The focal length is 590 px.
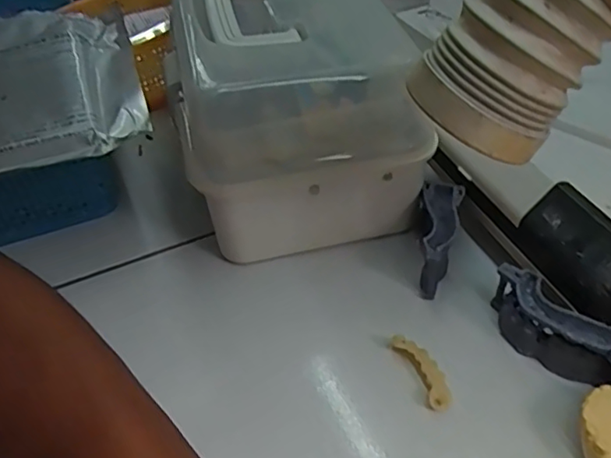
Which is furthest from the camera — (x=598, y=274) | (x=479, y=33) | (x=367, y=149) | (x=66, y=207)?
(x=66, y=207)

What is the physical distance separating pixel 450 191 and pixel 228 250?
149 millimetres

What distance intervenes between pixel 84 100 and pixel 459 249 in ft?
0.856

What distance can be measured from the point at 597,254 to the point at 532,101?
0.124 metres

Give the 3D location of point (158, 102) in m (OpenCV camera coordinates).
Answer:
(-0.128, -0.111, 0.521)

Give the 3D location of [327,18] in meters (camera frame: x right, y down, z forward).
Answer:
(0.018, -0.169, 0.476)

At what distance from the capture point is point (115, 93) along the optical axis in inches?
15.58

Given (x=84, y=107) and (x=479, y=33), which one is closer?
(x=479, y=33)

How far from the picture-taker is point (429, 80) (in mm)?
238

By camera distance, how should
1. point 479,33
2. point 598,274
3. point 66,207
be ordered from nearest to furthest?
point 479,33, point 598,274, point 66,207

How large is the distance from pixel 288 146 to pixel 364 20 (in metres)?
0.222

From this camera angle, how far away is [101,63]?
1.360 ft

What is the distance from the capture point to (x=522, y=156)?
0.245m

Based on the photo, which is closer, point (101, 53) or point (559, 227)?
point (559, 227)

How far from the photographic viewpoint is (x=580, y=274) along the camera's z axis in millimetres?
312

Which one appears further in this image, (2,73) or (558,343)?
(2,73)

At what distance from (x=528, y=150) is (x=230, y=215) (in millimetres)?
178

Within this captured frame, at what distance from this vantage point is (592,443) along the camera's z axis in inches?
10.81

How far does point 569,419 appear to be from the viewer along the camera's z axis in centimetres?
30.2

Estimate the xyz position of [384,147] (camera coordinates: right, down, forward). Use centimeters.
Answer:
(4.7, -4.8, 35.2)

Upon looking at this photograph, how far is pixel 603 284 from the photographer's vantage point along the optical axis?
0.302 m

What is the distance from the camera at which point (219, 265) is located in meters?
0.395

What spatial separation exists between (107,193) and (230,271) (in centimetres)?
10.1
